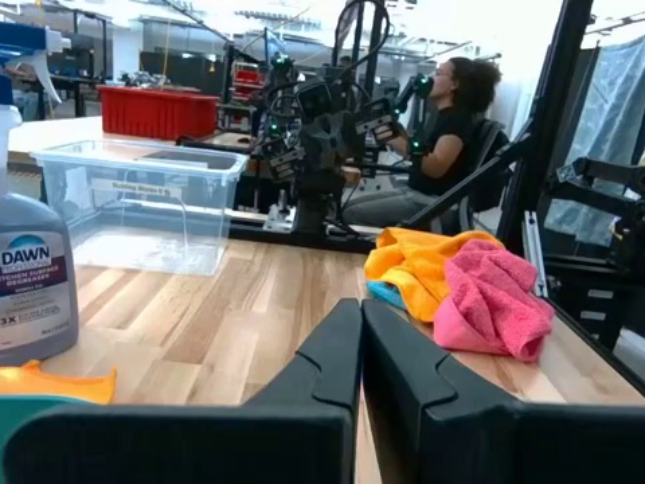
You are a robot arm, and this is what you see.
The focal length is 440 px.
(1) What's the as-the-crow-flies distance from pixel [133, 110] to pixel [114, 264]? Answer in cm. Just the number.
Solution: 174.5
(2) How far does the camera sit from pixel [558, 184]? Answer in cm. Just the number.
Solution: 92.1
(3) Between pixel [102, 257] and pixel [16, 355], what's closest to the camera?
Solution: pixel [16, 355]
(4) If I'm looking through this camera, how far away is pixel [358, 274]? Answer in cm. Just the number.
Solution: 68.3
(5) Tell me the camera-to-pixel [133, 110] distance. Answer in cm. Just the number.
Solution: 208.8
